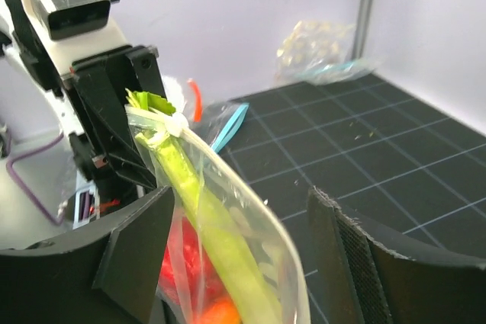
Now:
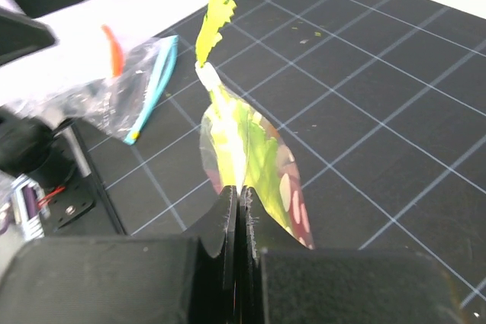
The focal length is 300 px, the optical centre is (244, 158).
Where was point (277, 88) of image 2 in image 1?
[326, 169]
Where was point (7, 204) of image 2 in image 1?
[65, 202]
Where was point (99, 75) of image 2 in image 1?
hidden
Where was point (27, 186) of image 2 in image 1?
[88, 191]
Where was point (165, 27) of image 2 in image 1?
[239, 95]
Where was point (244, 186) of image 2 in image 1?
moved
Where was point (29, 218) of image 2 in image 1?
[80, 218]
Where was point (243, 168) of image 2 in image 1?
moved
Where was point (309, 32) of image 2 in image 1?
[363, 131]
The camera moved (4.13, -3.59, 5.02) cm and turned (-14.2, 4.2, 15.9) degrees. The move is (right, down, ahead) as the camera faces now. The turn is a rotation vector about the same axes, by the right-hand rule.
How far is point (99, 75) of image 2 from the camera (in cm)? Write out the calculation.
Same point in image 1: hidden, so can't triangulate
Depth: about 53.6 cm
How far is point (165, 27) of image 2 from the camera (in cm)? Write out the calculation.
Same point in image 1: (239, 95)
Lens distortion: small
Without the rotation = (239, 95) rotated by (14.2, -4.2, -15.9) degrees = (186, 19)
Shift in x = 186 - 165 = 21 px
Pixels from centre = 186 - 244 = -58 px
Depth = (focal length * move right - pixels from centre * move ahead) / shift = (300 * 4.13 - (-58) * 5.02) / 21 = (1239 - (-291.16)) / 21 = 1530.16 / 21 = 72.9 cm
